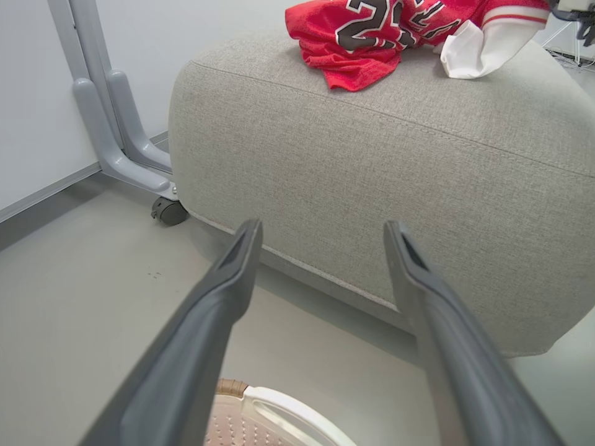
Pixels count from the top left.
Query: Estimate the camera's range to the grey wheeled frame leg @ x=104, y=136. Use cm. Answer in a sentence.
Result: The grey wheeled frame leg @ x=104, y=136 is at a depth of 59.0 cm.
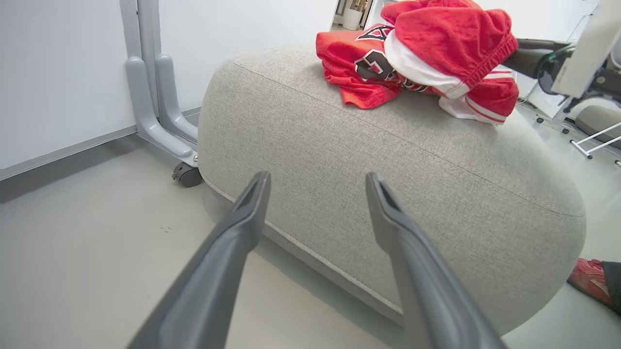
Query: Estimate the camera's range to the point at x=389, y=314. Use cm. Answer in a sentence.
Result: The point at x=389, y=314 is at a depth of 35.8 cm.
